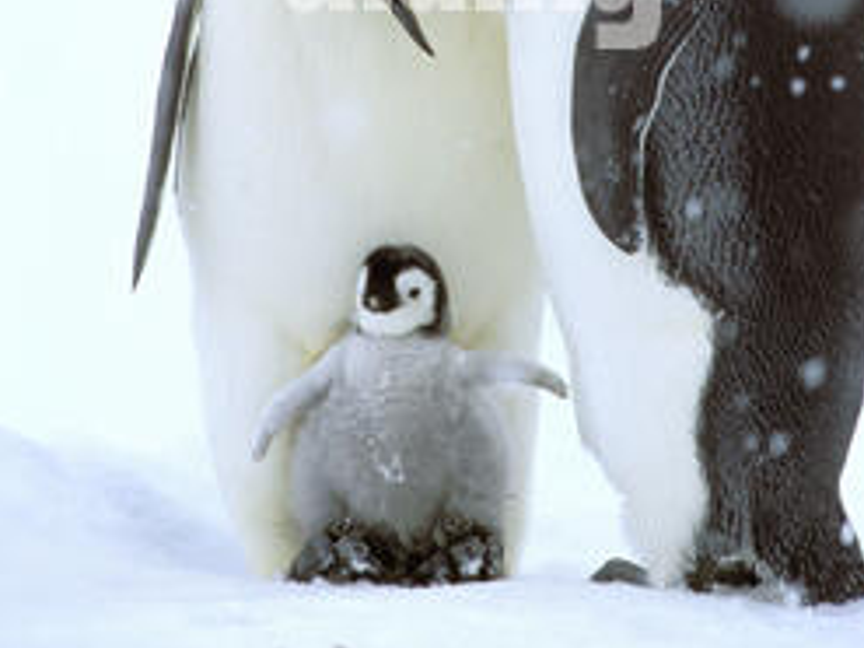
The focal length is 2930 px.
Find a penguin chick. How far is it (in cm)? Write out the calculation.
Location: (400, 439)
Endpoints: (390, 579), (411, 246)
Size in pixels = √((411 − 390)² + (579 − 246)²) = 334 px
True size ≈ 34.2 cm
Depth = focal length × true size / size in pixels = 2930 × 34.2 / 334 = 300.0 cm
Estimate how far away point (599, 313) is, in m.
2.856
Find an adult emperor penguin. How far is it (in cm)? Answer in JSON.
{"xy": [690, 103], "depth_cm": 282.8}
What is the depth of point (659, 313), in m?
2.831
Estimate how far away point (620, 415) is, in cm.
286.7
